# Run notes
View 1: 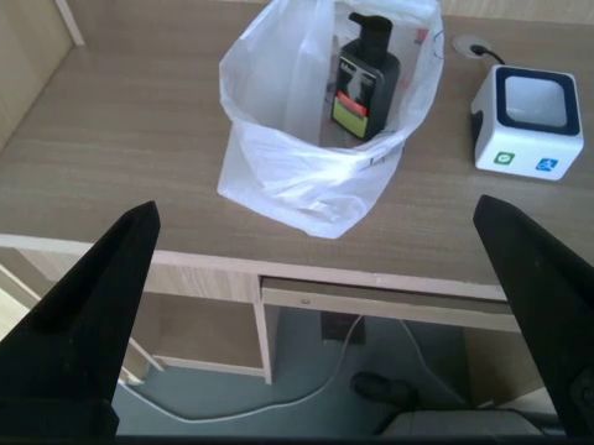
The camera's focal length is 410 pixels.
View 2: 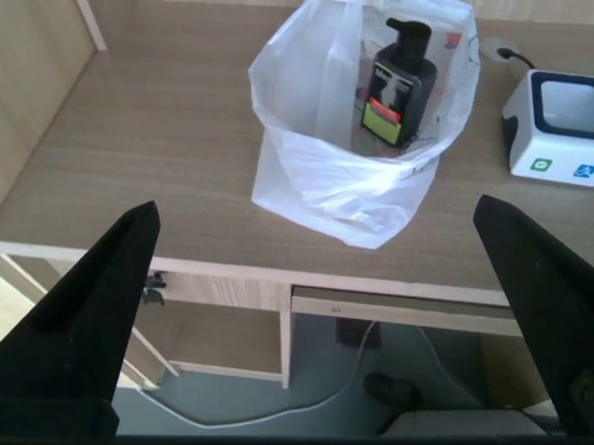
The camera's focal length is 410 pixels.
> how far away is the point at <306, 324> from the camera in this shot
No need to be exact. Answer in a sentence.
Seen from the camera, the point at <306, 324> lies at a depth of 107 cm.
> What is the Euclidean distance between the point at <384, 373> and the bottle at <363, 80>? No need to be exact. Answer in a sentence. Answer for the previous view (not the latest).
The segment joining the point at <384, 373> and the bottle at <363, 80> has a length of 78 cm.
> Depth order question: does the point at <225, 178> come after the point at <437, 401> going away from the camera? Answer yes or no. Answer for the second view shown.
no
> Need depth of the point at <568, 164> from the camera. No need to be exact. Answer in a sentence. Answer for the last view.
The range from the camera to the point at <568, 164> is 44 cm.
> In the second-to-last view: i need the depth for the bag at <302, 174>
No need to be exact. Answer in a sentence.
The range from the camera to the bag at <302, 174> is 35 cm.
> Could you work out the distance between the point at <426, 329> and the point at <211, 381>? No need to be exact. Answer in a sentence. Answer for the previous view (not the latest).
The vector from the point at <426, 329> to the point at <211, 381> has a length of 55 cm.
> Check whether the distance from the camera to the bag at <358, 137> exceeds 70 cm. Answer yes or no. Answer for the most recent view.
no
